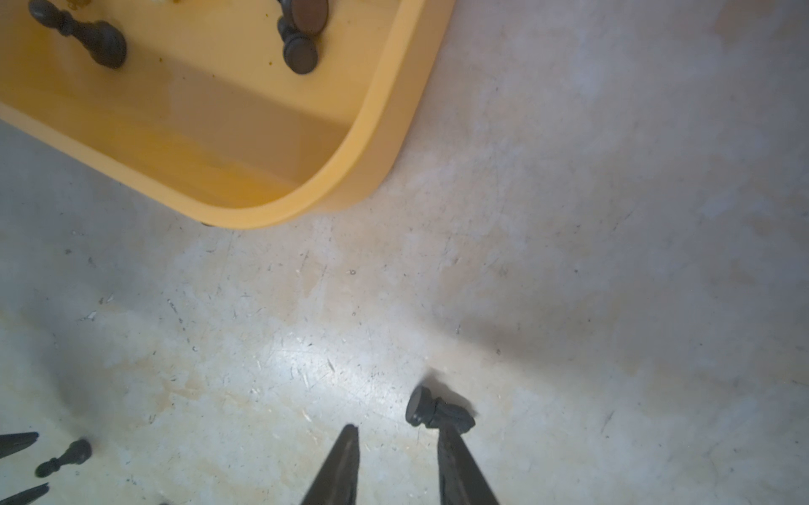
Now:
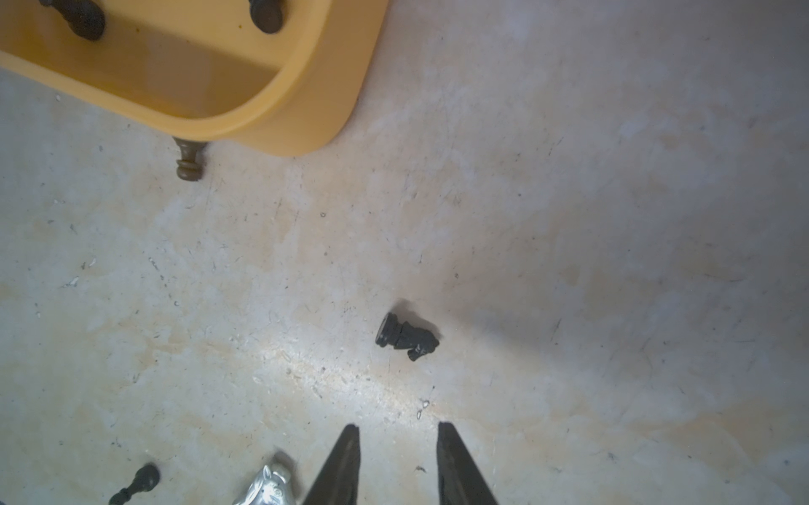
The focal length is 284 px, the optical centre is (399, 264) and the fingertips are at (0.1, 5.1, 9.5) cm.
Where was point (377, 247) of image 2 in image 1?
[411, 312]
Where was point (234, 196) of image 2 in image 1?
[258, 243]
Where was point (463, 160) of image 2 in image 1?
[513, 226]
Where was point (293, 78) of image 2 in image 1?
[345, 169]
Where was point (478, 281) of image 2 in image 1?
[521, 360]
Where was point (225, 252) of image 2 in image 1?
[246, 301]
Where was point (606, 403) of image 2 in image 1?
out of view
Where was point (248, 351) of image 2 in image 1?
[267, 405]
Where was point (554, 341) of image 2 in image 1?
[605, 433]
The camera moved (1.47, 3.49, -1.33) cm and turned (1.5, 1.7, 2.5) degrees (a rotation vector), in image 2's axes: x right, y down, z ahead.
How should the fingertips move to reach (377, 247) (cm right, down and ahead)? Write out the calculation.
In image 1: (411, 312)
Lens distortion: small
Without the rotation = (411, 312) rotated by (-1.5, -1.7, -2.5) degrees = (405, 319)
Disparity in y = 319 − 247 = 72 px
Pixels from centre = 319 − 264 = 55 px
Depth = (focal length × move down − pixels from centre × move ahead) / disparity = (284 × 3.49 − 55 × (-1.33)) / 72 = (991.16 − (-73.15)) / 72 = 1064.31 / 72 = 14.8 cm
Right of the camera = (x − centre x) × depth / focal length = (377 − 399) × 14.8 / 284 = -1.1 cm
Down from the camera = (y − centre y) × depth / focal length = (247 − 264) × 14.8 / 284 = -0.9 cm
Offset = (right, down, depth) − fingertips = (-1.1, -0.9, 14.8) − (0.1, 5.1, 9.5) = (-1.2, -6.0, 5.3) cm
Between the fingers? no
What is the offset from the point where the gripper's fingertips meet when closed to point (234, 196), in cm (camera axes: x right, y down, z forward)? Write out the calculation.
In image 1: (258, 243)
Lens distortion: small
Without the rotation = (258, 243) rotated by (-1.5, -1.7, -2.5) degrees = (247, 257)
Disparity in y = 257 − 196 = 61 px
Pixels from centre = 257 − 264 = -7 px
Depth = (focal length × move down − pixels from centre × move ahead) / disparity = (284 × 3.49 − (-7) × (-1.33)) / 61 = (991.16 − 9.31) / 61 = 981.85 / 61 = 16.1 cm
Right of the camera ≈ -9.4 cm
Down from the camera ≈ -3.6 cm
Offset = (right, down, depth) − fingertips = (-9.4, -3.6, 16.1) − (0.1, 5.1, 9.5) = (-9.5, -8.7, 6.6) cm
Between the fingers? no
